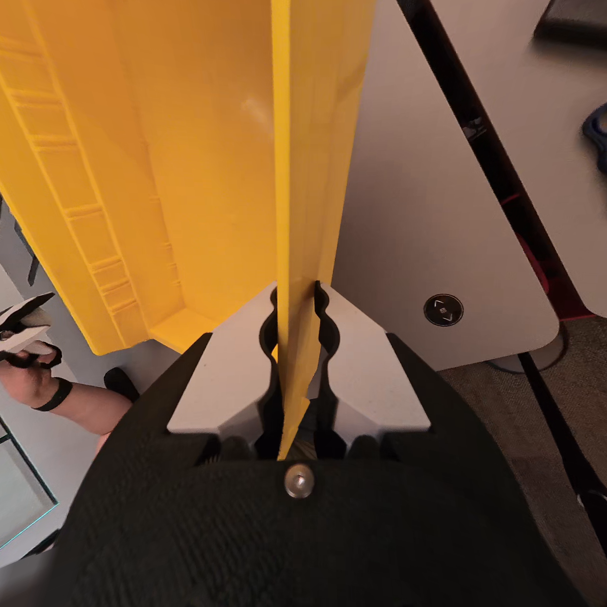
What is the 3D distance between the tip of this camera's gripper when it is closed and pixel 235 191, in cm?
10.3

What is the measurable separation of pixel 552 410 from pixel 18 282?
1.511 m

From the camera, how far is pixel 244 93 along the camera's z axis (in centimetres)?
16.2

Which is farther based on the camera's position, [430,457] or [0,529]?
[0,529]

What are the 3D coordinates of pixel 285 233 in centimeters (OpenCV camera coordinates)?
(-0.7, -2.6, 9.5)

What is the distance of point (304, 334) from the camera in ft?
0.481

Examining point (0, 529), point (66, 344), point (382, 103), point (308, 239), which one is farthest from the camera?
point (0, 529)

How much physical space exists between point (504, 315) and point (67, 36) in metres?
0.379

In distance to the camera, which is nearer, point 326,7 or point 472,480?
point 472,480

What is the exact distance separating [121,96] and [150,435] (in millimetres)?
245

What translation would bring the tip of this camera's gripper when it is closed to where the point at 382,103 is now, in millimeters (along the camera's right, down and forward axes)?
(72, -164, 73)

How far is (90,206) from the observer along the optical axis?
0.202 metres

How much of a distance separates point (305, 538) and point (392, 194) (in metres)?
0.264

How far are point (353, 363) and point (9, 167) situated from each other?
232 millimetres

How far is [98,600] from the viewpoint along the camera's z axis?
0.122ft

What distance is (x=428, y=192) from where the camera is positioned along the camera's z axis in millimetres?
232

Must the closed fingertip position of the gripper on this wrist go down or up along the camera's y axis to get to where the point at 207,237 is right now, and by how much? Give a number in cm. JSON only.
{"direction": "up", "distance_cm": 4.9}

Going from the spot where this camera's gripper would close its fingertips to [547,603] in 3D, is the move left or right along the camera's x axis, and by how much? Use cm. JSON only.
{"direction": "right", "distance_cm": 3.8}

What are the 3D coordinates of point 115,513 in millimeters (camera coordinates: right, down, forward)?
(-36, 40, 49)

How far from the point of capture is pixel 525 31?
0.639 ft

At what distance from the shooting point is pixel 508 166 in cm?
23.0

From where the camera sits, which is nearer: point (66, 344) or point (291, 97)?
point (291, 97)

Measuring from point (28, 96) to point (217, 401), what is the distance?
0.711ft

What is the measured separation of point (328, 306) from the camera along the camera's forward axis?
0.359 feet

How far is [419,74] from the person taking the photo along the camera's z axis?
0.684 ft

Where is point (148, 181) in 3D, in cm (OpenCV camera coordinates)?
(-13.9, -10.9, 22.7)

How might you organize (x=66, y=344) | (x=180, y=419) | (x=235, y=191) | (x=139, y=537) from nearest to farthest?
(x=139, y=537) < (x=180, y=419) < (x=235, y=191) < (x=66, y=344)
